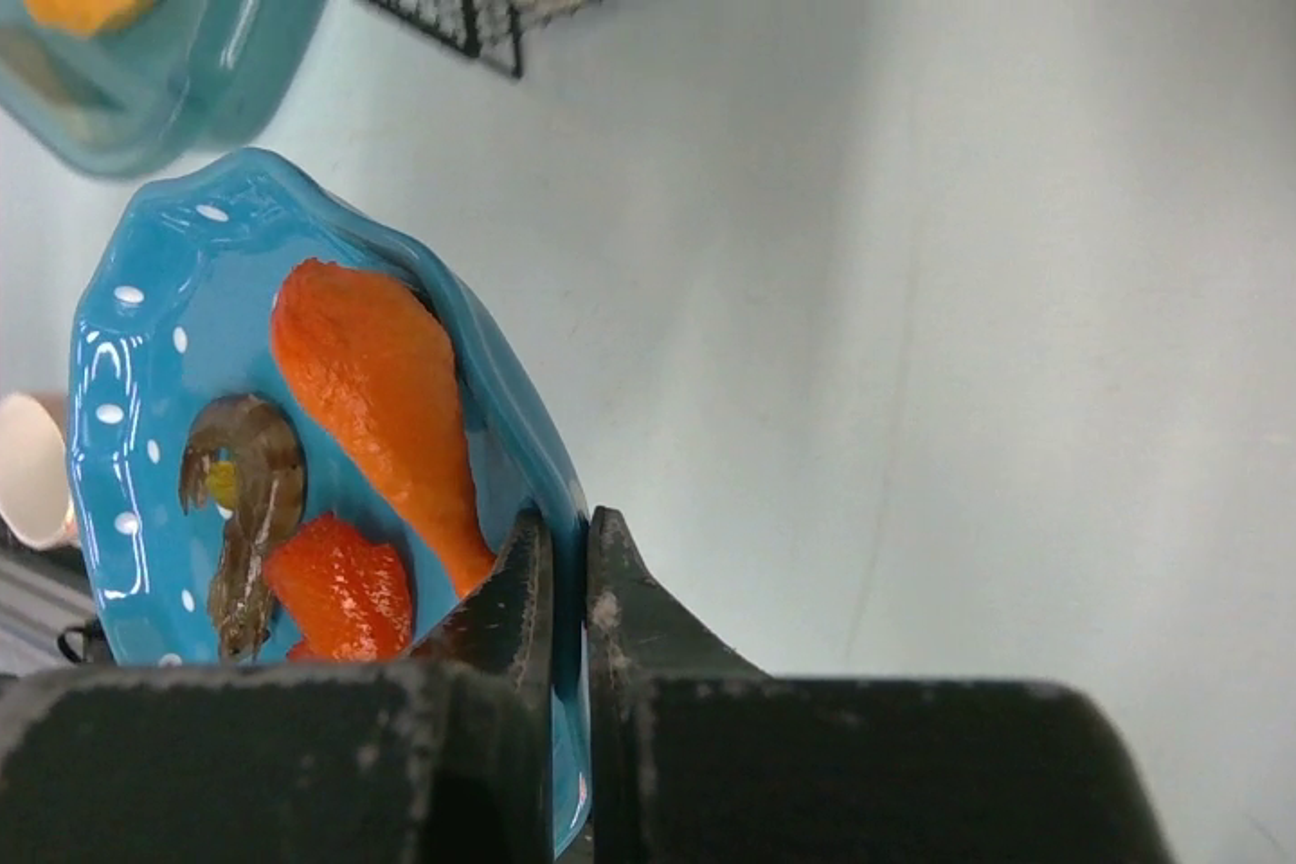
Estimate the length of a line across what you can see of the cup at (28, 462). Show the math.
True span ≈ 8.4 cm
Opposite edges: (22, 394), (36, 548)
Span in pixels = √((36 − 22)² + (548 − 394)²) = 155 px
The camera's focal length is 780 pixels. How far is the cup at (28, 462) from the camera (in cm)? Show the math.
Depth = focal length × true span / span in pixels = 780 × 8.4 / 155 = 42.3 cm
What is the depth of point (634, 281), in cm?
36.1
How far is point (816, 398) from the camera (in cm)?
32.8
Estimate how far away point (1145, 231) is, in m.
0.270
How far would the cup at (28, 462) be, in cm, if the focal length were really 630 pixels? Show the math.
Depth = focal length × true span / span in pixels = 630 × 8.4 / 155 = 34.1 cm
